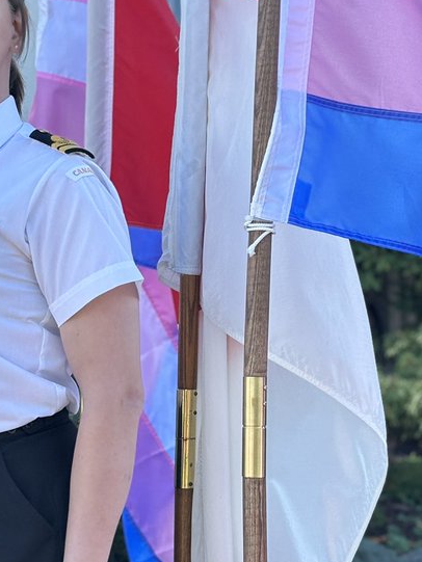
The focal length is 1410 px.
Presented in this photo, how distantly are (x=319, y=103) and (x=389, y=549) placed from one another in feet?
14.1

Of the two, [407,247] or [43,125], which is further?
[43,125]

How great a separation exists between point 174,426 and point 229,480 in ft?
2.42

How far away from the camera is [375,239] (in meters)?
2.65

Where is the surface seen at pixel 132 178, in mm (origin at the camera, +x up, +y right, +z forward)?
(264, -201, 3615)

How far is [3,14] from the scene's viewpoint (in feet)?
7.84

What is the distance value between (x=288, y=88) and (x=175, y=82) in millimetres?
1034

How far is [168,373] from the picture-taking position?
12.4 ft

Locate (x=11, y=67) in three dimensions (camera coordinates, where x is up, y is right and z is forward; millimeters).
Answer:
(389, -362, 2544)

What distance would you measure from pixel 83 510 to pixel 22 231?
44 cm

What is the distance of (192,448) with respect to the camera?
303 cm

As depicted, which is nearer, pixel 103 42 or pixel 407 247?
pixel 407 247

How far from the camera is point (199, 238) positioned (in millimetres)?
3092

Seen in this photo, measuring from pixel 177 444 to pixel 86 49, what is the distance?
4.14ft

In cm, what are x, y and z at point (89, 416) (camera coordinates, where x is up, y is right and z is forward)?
(-21, -19, 218)

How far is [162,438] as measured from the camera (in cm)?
377

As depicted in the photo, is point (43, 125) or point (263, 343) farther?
point (43, 125)

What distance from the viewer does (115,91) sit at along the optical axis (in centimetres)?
361

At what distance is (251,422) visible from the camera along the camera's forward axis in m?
2.69

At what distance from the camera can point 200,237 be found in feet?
10.2

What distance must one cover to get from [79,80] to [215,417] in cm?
142
